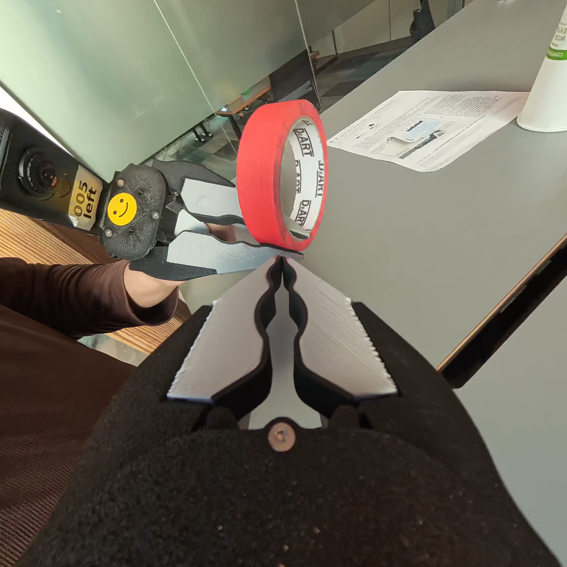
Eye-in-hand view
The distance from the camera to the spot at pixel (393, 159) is 0.391 meters.
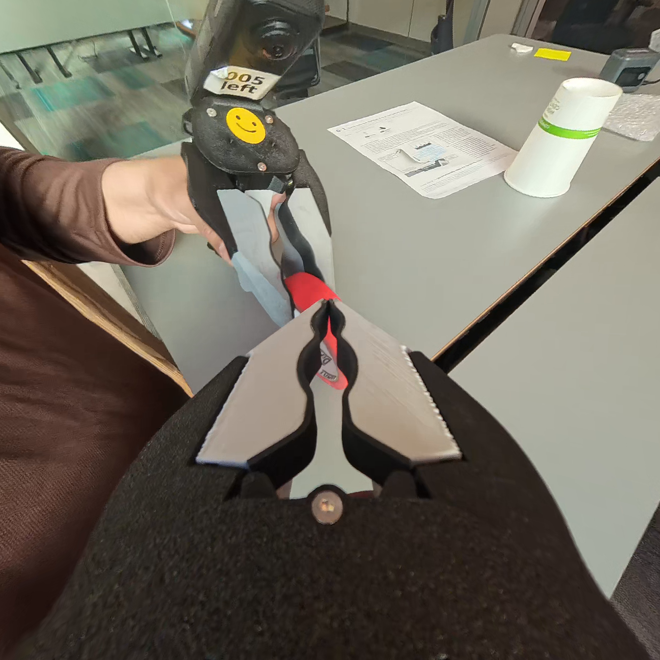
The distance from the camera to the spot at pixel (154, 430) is 0.234 meters.
